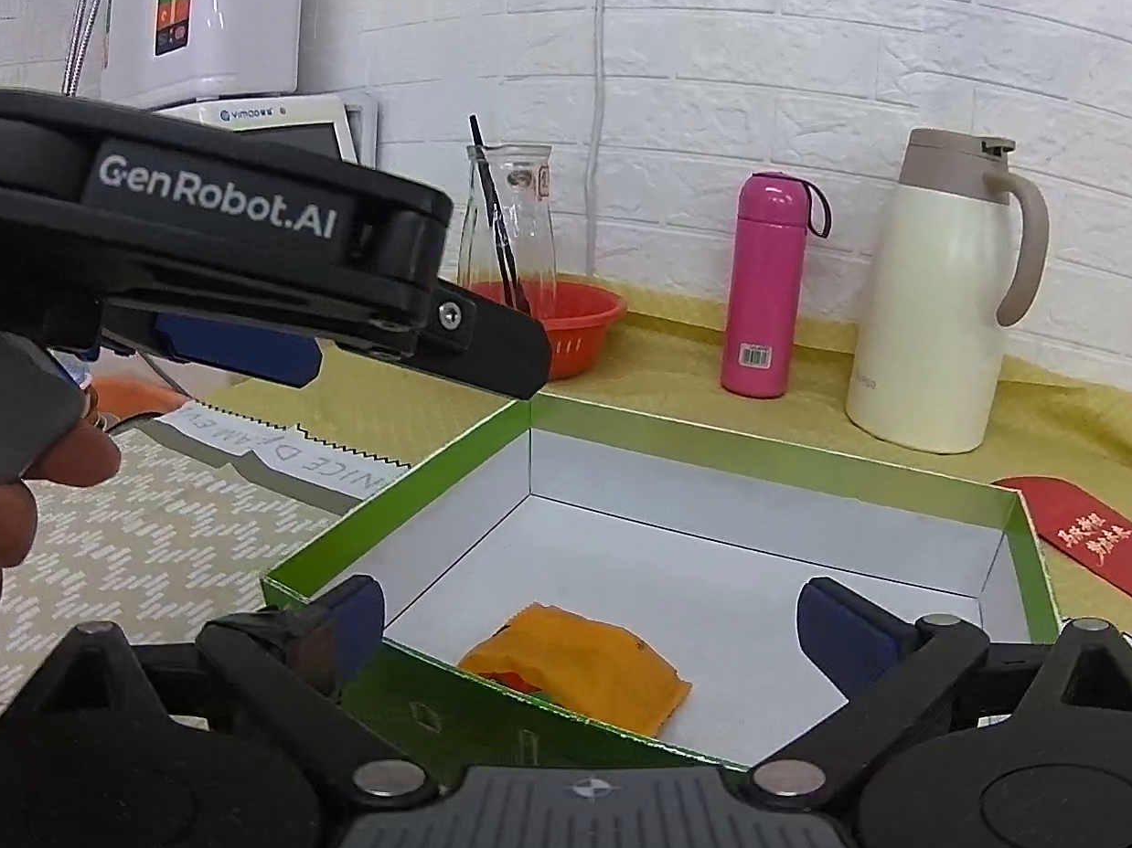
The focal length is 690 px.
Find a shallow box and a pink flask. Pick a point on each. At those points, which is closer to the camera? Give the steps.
Shallow box: at (685, 535), depth ≈ 37.9 cm
Pink flask: at (776, 205), depth ≈ 54.9 cm
Compare the depths: 37.9 < 54.9
Closer to the camera: shallow box
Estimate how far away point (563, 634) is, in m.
0.260
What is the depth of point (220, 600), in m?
0.299
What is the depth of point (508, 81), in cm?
68.0
